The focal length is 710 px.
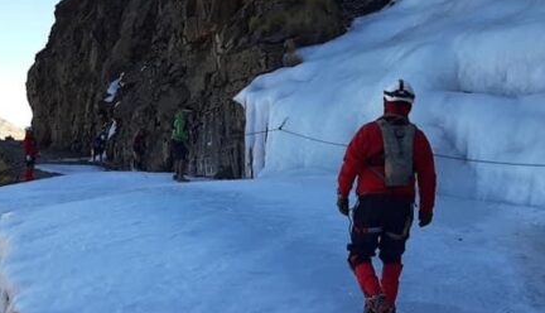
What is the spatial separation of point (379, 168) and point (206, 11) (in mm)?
16257

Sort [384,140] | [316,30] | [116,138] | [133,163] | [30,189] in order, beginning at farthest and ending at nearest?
[116,138], [133,163], [316,30], [30,189], [384,140]

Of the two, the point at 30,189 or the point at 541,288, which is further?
the point at 30,189

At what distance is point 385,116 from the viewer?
201 inches

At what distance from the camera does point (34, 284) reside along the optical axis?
21.3 feet

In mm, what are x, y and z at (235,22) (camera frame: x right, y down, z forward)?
(-976, -3497, 18811)

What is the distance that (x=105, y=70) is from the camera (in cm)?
3475

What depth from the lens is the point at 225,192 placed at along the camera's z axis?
10.2 metres

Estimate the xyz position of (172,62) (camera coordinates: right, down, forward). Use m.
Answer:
(-3.41, -3.18, 24.29)

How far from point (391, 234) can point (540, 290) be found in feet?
5.44

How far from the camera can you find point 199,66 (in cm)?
2090

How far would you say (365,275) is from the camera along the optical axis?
490 cm

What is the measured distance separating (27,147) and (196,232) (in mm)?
12701

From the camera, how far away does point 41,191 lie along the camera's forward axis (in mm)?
12578

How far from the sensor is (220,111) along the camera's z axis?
57.1 feet

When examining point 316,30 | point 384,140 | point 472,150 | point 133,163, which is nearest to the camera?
point 384,140

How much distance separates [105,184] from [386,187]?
386 inches

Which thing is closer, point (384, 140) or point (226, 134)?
point (384, 140)

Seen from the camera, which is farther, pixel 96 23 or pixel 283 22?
pixel 96 23

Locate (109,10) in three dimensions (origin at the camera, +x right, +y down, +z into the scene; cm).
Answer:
(-850, -756, 3730)

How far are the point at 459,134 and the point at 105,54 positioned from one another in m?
28.9

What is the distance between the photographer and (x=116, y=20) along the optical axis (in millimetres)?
36652

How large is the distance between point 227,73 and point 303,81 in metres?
3.88
